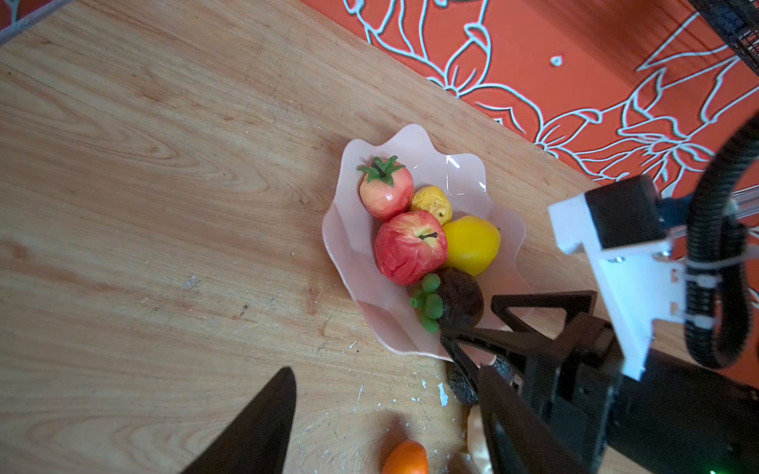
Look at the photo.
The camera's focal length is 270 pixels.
### distance gripper fingertips→the orange (cm)?
Approximately 17 centimeters.

### distance gripper fingertips→the fruit bowl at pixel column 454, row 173 (cm)?
Approximately 30 centimeters.

### distance gripper fingertips→the apple at pixel column 409, row 242 (cm)?
Approximately 16 centimeters.

